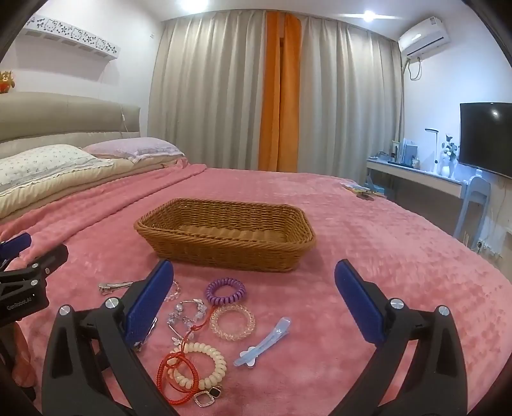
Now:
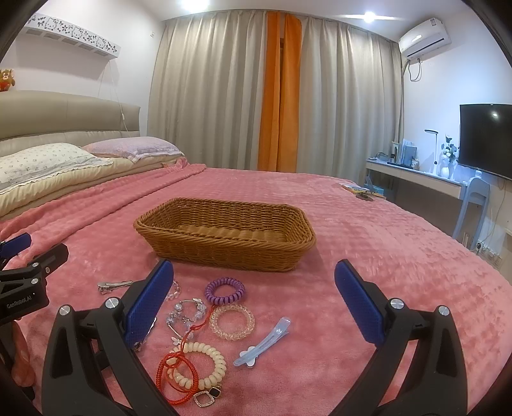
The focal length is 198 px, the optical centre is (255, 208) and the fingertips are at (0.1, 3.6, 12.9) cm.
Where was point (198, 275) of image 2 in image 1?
[199, 275]
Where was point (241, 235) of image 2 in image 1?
[241, 235]
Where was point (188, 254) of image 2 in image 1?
[189, 255]
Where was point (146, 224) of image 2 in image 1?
[146, 225]
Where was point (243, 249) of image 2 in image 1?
[244, 249]
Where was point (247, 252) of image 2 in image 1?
[248, 253]
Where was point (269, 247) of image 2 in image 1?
[270, 248]
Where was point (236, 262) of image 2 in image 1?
[236, 262]
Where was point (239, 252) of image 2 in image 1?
[240, 252]
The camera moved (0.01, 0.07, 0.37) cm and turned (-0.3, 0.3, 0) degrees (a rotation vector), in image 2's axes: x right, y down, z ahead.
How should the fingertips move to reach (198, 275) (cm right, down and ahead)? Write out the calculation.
Same point in image 1: (199, 275)
Lens distortion: small
With the camera's turn undone = (199, 275) rotated by (0.3, -0.3, 0) degrees = (198, 274)
Parallax in y = 274 - 275 = -1 px, too small to triangulate
Depth by eye ≈ 27.1 cm
Right of the camera ≈ -8.3 cm
Down from the camera ≈ 9.9 cm
Offset = (right, down, depth) - fingertips = (-8.3, 9.9, 27.1) - (0.1, 3.6, 12.9) = (-8.4, 6.3, 14.2) cm
Would the fingertips close on that exact spot? no
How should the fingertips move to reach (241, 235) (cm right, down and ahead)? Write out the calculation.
Same point in image 1: (241, 235)
Lens distortion: small
With the camera's turn undone = (241, 235) rotated by (0.3, -0.3, 0) degrees = (240, 234)
Parallax in x = 240 - 241 = -1 px, too small to triangulate
Depth by eye ≈ 39.2 cm
Right of the camera = (x - centre x) · depth / focal length = (241 - 255) · 39.2 / 198 = -2.8 cm
Down from the camera = (y - centre y) · depth / focal length = (235 - 208) · 39.2 / 198 = 5.3 cm
Offset = (right, down, depth) - fingertips = (-2.8, 5.3, 39.2) - (0.1, 3.6, 12.9) = (-2.9, 1.7, 26.3) cm
Would the fingertips close on that exact spot? no
